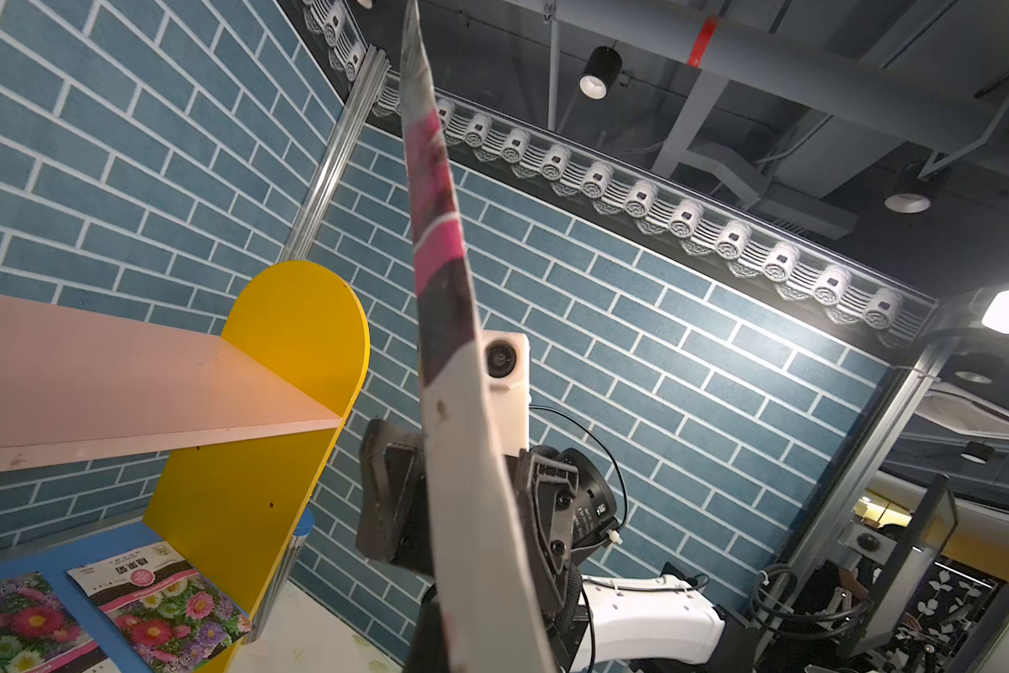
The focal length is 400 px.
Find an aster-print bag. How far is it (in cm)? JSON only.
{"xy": [169, 611], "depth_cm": 45.6}
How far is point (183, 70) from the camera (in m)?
0.52
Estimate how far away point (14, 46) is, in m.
0.38
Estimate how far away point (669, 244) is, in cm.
69.2
